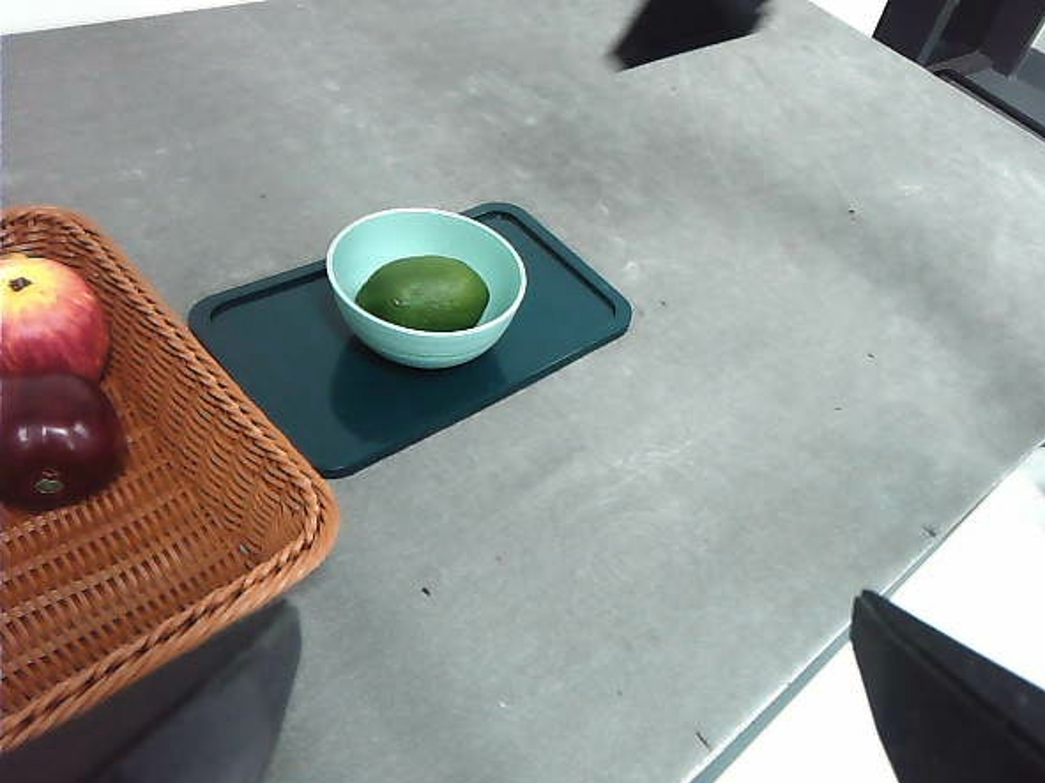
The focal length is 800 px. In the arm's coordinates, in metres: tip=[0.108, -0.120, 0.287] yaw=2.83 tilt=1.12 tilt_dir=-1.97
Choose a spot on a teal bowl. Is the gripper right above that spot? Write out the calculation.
Teal bowl: at (379, 327)
Going straight down, the gripper lands: below the image
Gap right in the image ≈ -0.083 m
Gap up in the image ≈ 0.304 m
Image right, in the arm's axes = (cos(yaw), sin(yaw)) = (cos(2.83), sin(2.83)) = (-0.952, 0.307)
Image up, in the arm's axes = (-sin(yaw), cos(yaw)) = (-0.307, -0.952)
Move = gap right * image right + gap up * image up = -0.083 * (-0.952, 0.307) + 0.304 * (-0.307, -0.952) = (-0.014, -0.315) m
Target = tip + move = (0.108, -0.120) + (-0.014, -0.315) = (0.094, -0.435) m
Length of the move = sqrt((-0.014)^2 + (-0.315)^2) = 0.315 m
Lined up (within 0.02 m)? 0.315 >= 0.02, so no
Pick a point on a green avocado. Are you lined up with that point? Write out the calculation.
Green avocado: at (427, 292)
Going straight down, the gripper lands: below the image
Gap right in the image ≈ -0.060 m
Gap up in the image ≈ 0.341 m
Image right, in the arm's axes = (cos(yaw), sin(yaw)) = (cos(2.83), sin(2.83)) = (-0.952, 0.307)
Image up, in the arm's axes = (-sin(yaw), cos(yaw)) = (-0.307, -0.952)
Move = gap right * image right + gap up * image up = -0.060 * (-0.952, 0.307) + 0.341 * (-0.307, -0.952) = (-0.048, -0.343) m
Target = tip + move = (0.108, -0.120) + (-0.048, -0.343) = (0.060, -0.463) m
Length of the move = sqrt((-0.048)^2 + (-0.343)^2) = 0.346 m
Lined up (within 0.02 m)? 0.346 >= 0.02, so no
